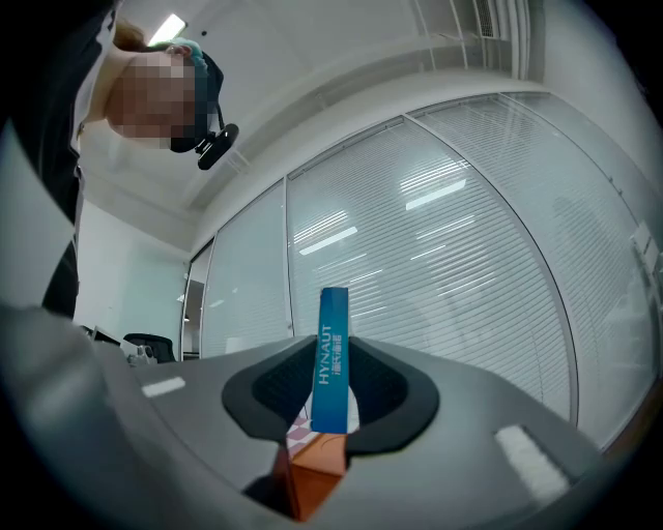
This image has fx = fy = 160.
How far is point [445, 138] from me, looking through this camera?
I'd say 66.3cm.
Does point [467, 201] appear deeper in the image than point [289, 127]? Yes or no?
no
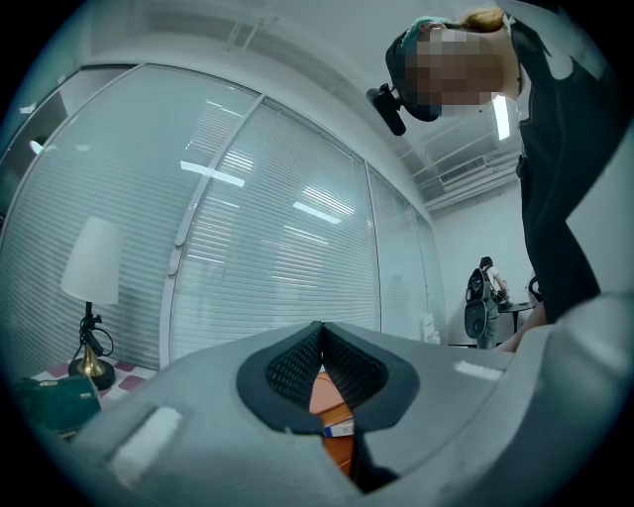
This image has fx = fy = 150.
How far is point [325, 153] from me, looking through this camera?
I'd say 102.7cm.
Does point [345, 257] appear deeper in the image than point [407, 160]? Yes or no?
no
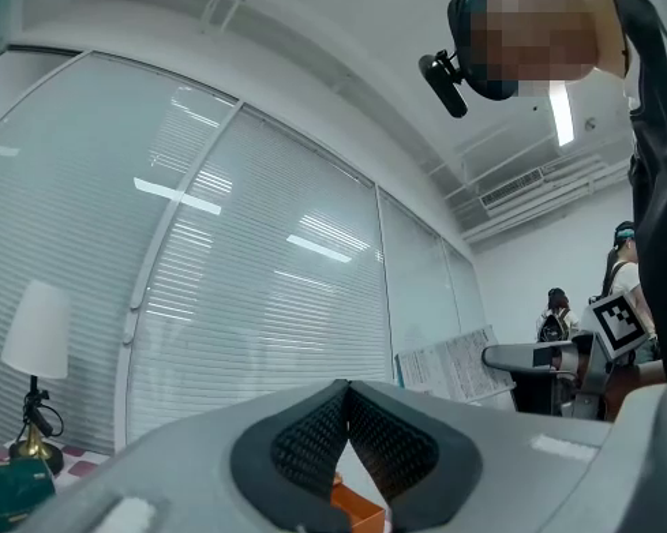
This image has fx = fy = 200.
How far is point [353, 236] from me, looking through this camera?
I'd say 119.2cm.
Does point [499, 192] appear deeper in the image than point [366, 176]? Yes or no?
yes
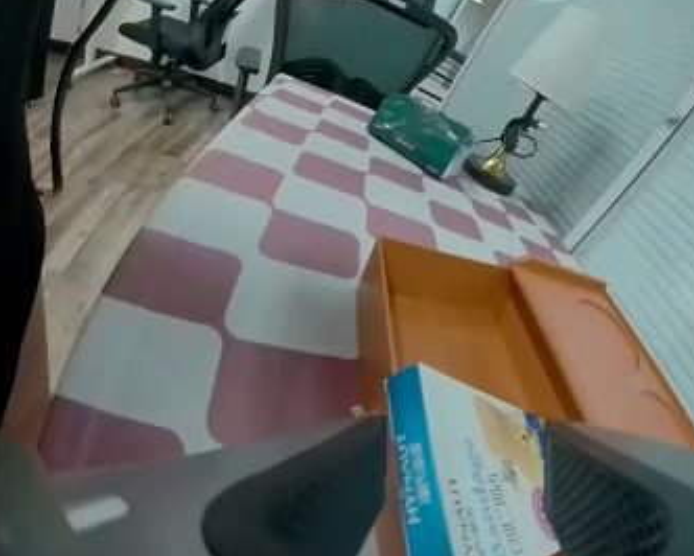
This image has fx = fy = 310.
How far is point [565, 13] from me, looking through this camera?
I'd say 36.2cm.
Does point [431, 201] appear deeper in the image than point [542, 7]? Yes or no?
no
